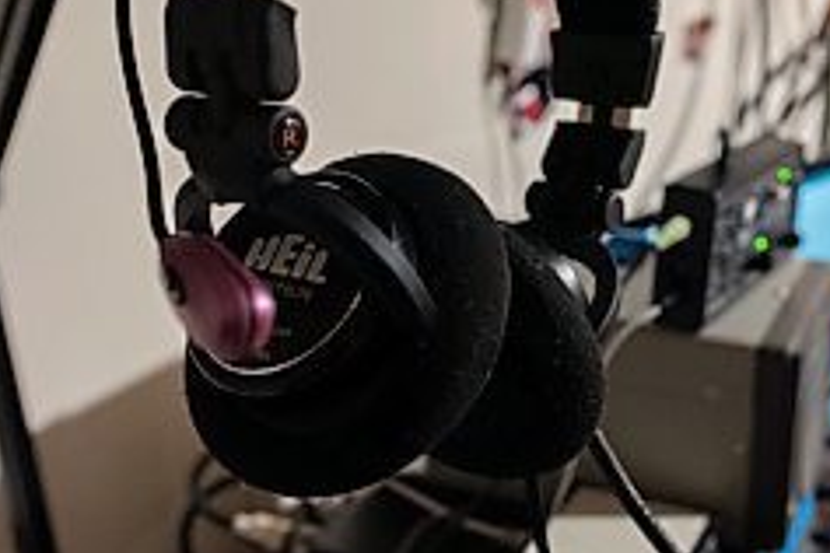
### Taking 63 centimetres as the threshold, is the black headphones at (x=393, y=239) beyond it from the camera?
No.

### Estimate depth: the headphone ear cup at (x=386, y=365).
48.9 centimetres.

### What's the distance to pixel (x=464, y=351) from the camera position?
49.0 centimetres.

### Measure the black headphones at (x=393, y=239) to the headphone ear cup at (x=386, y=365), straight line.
3.8 centimetres.

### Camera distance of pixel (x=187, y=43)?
47.3 centimetres.

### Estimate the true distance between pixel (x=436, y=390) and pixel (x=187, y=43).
12.4 centimetres.

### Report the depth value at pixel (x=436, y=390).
48.6 centimetres.

